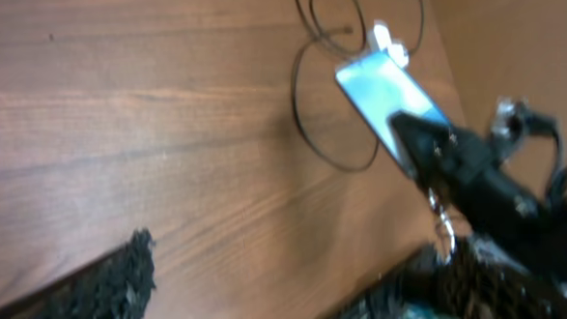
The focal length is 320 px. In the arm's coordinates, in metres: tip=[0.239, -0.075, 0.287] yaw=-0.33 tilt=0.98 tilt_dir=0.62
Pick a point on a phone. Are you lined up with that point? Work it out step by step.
Phone: pixel (384, 93)
Going straight down, the gripper lands at: (108, 240)
Gap right in the picture ≈ 0.221 m
Gap up in the picture ≈ 0.166 m
Picture right, in the arm's axes = (cos(yaw), sin(yaw)) = (cos(-0.33), sin(-0.33)) = (0.946, -0.324)
Picture up, in the arm's axes = (-sin(yaw), cos(yaw)) = (0.324, 0.946)
Move = gap right × picture right + gap up × picture up = 0.221 × (0.946, -0.324) + 0.166 × (0.324, 0.946) = (0.263, 0.085) m
Goal = tip + move = (0.239, -0.075) + (0.263, 0.085) = (0.502, 0.010) m
Length of the move = √(0.263² + 0.085²) = 0.276 m
Lined up (within 0.02 m)? 0.276 ≥ 0.02, so no
